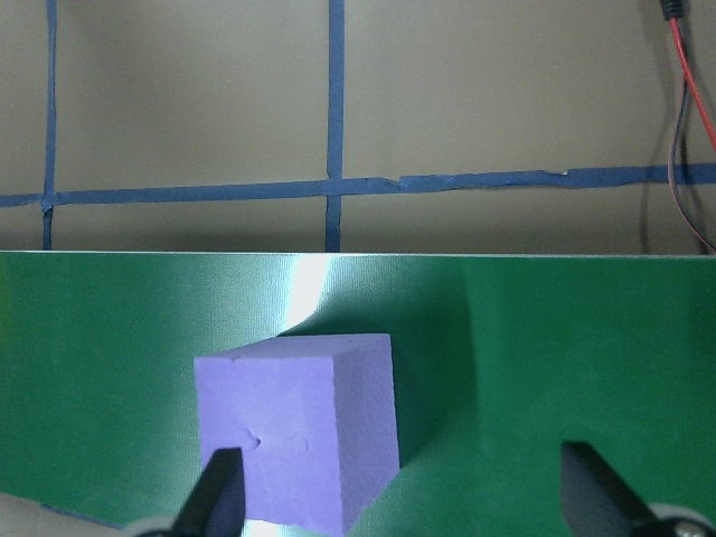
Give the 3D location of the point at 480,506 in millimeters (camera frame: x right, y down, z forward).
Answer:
(49, 99, 215)

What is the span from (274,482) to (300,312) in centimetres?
7.9

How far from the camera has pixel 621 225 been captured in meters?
0.256

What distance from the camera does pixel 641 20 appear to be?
252 millimetres

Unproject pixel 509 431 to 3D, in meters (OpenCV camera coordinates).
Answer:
(0.060, 0.067, 0.211)

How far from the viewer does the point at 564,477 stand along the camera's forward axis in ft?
0.472

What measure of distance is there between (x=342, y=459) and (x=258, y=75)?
0.817ft

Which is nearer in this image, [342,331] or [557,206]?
[342,331]

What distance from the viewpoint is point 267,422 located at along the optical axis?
0.626 ft

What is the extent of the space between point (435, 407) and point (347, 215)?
0.133m

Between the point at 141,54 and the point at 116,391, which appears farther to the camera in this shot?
the point at 141,54

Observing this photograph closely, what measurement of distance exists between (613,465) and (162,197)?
0.312m

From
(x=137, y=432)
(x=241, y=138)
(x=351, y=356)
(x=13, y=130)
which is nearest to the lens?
(x=351, y=356)

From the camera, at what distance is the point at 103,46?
1.246 ft

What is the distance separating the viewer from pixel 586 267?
0.651ft

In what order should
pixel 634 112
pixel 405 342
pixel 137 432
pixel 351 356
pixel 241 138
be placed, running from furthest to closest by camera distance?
1. pixel 241 138
2. pixel 137 432
3. pixel 634 112
4. pixel 405 342
5. pixel 351 356

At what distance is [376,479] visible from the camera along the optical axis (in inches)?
8.03

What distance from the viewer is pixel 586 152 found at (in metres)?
0.262

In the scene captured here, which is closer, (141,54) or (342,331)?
(342,331)

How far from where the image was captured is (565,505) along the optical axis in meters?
0.143

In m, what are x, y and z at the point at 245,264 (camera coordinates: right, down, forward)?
(-0.057, -0.002, 0.255)

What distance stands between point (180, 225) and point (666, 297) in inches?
11.45

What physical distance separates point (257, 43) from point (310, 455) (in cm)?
26.2
